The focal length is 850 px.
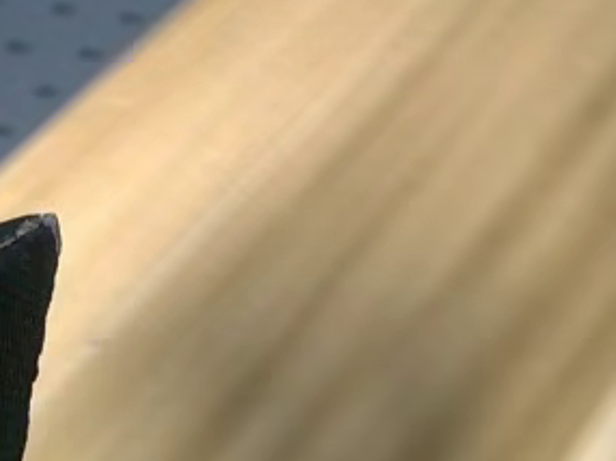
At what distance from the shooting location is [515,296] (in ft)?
0.82

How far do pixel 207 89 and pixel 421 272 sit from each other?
0.12 metres

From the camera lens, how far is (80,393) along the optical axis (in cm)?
26.3

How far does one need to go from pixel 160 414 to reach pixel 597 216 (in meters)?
0.14

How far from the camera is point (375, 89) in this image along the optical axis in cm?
31.1

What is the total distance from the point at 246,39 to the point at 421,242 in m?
0.13

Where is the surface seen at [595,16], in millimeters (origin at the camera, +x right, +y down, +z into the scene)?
(104, -78, 308)

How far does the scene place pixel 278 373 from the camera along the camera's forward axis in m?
0.25

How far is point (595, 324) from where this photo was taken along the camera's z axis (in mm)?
239

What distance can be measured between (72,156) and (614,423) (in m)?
0.21

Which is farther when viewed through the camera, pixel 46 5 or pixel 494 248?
pixel 46 5

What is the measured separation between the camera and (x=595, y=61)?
295 mm

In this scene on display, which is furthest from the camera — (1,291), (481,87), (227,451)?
(481,87)

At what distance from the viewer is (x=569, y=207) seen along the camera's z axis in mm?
263

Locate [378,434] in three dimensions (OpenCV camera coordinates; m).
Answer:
(0.018, 0.055, 0.234)

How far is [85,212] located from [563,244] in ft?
0.54

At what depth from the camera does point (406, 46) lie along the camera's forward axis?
32.1 centimetres

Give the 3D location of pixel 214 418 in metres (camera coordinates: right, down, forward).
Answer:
(-0.027, 0.054, 0.247)

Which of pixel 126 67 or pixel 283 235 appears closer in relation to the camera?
pixel 283 235

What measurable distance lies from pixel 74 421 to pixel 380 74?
0.531 feet

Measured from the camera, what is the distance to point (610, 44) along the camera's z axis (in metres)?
0.30

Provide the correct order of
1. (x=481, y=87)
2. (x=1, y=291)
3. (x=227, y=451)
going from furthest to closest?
(x=481, y=87), (x=227, y=451), (x=1, y=291)

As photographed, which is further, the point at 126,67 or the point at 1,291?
the point at 126,67
